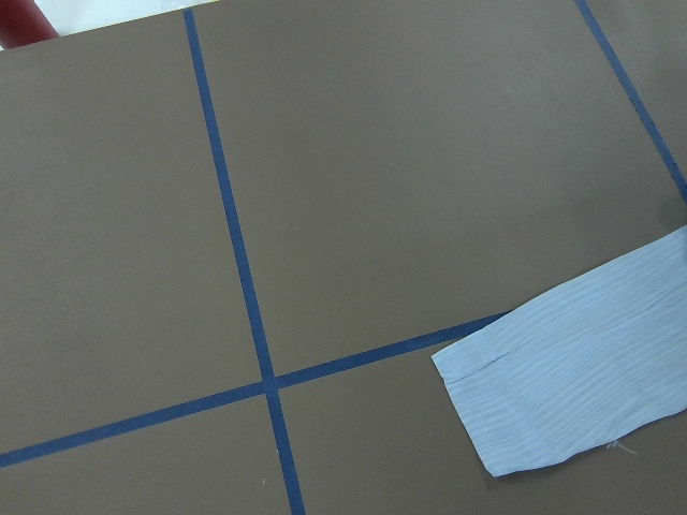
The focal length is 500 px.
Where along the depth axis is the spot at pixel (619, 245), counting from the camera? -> 43.6 centimeters
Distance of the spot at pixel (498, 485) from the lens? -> 37.6 centimeters
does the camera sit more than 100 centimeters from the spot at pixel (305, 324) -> no
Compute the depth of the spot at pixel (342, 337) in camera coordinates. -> 41.3 centimeters
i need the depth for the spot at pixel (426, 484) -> 37.7 centimeters
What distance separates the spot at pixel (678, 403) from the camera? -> 39.1 centimeters
